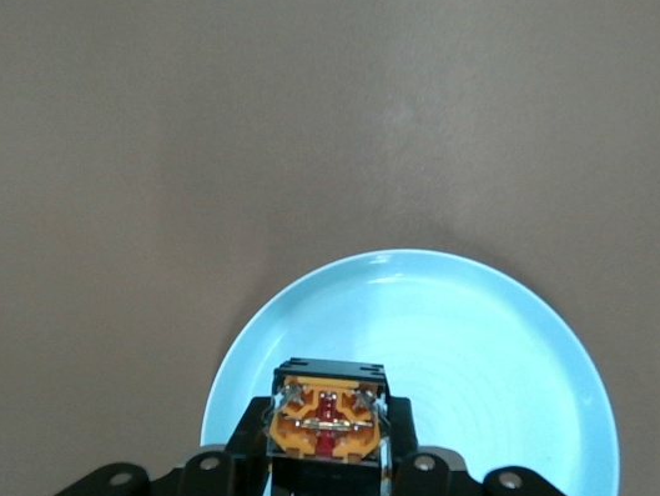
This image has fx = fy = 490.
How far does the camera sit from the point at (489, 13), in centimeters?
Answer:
About 24 centimeters from the camera.
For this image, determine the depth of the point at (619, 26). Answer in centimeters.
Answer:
It's 23 centimeters away.
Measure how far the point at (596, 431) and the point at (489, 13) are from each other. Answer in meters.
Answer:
0.21 meters
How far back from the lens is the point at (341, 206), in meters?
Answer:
Roughly 0.24 meters from the viewpoint.
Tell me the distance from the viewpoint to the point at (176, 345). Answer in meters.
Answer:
I'd say 0.24 meters.
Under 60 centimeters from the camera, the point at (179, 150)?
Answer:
Yes
